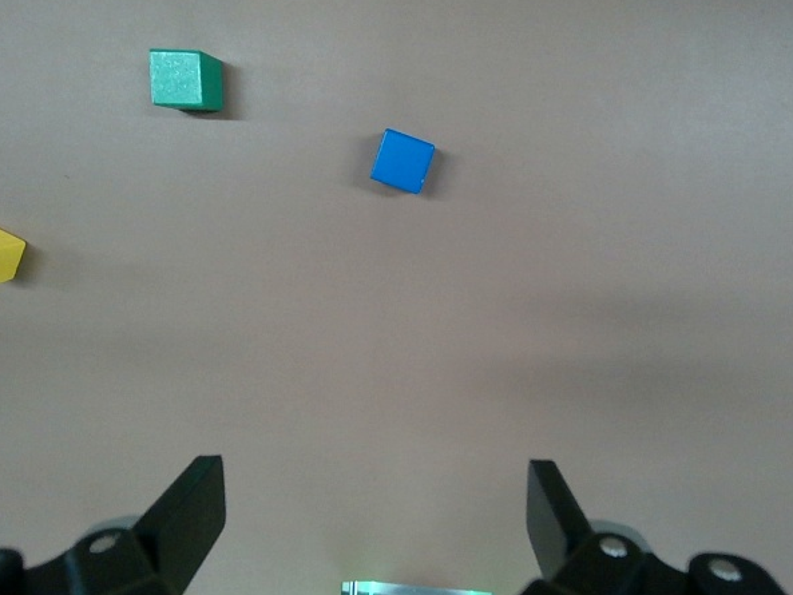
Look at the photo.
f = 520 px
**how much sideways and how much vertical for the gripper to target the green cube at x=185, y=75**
left 19.9 centimetres / up 21.5 centimetres

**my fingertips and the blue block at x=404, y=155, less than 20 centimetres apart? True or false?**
false

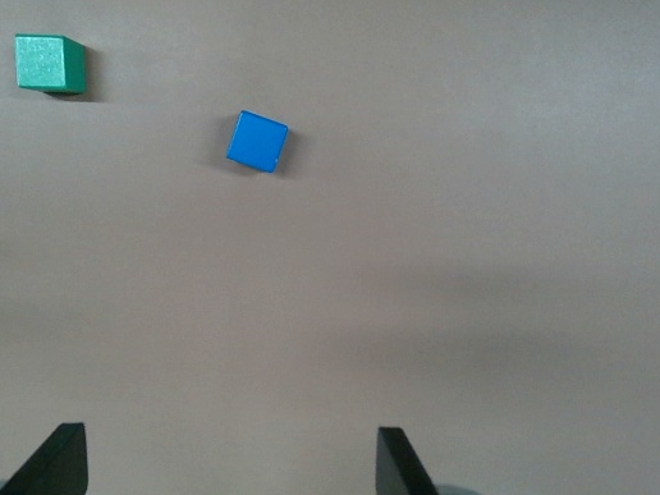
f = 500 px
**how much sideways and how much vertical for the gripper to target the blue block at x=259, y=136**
right 0.4 centimetres / up 14.3 centimetres

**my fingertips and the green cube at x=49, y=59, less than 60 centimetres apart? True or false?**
true

